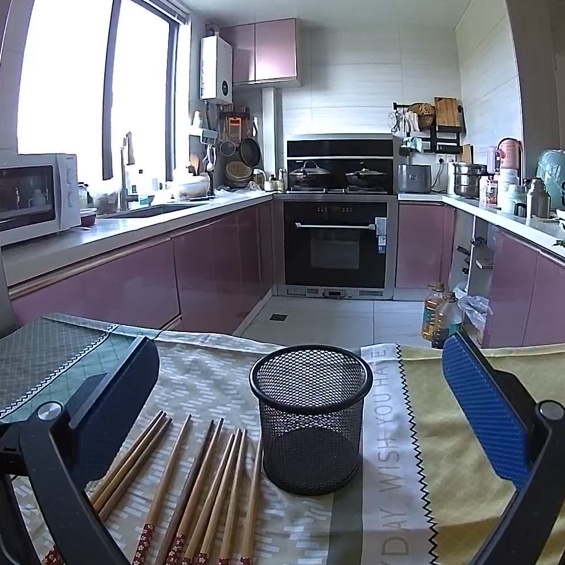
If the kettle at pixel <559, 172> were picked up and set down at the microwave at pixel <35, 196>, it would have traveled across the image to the left.
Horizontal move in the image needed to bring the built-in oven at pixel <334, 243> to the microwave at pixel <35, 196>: left.
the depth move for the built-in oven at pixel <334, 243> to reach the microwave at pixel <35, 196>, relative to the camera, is closer
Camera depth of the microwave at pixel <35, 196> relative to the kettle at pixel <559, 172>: closer.
